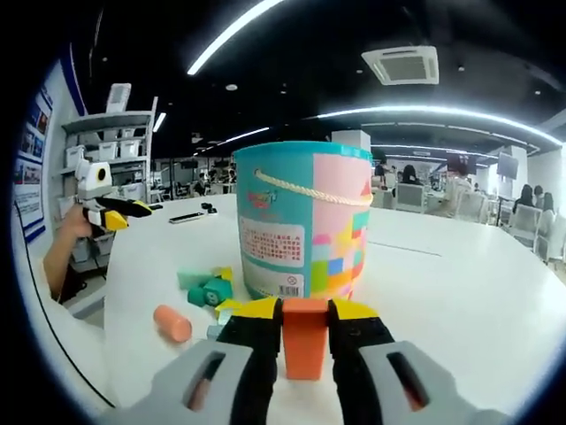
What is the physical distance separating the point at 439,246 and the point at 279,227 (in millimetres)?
476

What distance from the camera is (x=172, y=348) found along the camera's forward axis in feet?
0.41

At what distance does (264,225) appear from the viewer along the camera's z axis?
200mm

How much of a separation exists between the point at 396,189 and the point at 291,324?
9.062 ft

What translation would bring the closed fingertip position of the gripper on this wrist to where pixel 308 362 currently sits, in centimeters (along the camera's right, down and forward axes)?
(-0.3, 5.6, -1.9)

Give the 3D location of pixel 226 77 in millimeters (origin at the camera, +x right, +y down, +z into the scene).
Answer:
(-1218, -2380, 2346)

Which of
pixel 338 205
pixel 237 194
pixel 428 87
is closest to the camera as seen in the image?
pixel 338 205

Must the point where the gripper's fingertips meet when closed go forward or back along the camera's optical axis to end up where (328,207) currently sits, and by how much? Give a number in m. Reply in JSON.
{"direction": "forward", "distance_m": 0.060}

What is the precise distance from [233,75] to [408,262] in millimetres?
3434

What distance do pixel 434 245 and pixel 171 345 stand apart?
60.8 centimetres

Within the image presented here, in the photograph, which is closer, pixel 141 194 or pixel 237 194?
pixel 237 194

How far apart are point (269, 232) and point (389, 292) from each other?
0.21m

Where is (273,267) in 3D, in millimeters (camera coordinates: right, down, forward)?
(-28, 60, 208)

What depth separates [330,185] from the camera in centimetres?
18.3

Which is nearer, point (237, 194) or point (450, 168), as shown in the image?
point (237, 194)

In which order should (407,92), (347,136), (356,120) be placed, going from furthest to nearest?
(347,136)
(356,120)
(407,92)

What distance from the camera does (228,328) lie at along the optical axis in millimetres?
70

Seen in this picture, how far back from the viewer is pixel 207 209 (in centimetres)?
94.6

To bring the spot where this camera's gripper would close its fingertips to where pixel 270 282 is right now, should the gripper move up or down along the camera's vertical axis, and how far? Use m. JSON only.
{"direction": "down", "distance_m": 0.026}

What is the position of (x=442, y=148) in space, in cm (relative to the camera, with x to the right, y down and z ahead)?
(491.0, -230.8, 455.7)

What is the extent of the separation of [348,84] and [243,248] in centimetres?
350.2

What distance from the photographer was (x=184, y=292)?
0.761 ft

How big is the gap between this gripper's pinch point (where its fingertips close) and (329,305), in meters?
0.02

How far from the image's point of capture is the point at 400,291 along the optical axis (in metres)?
0.25

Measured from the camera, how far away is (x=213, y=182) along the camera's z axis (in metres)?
6.14

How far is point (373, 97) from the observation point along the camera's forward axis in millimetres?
2951
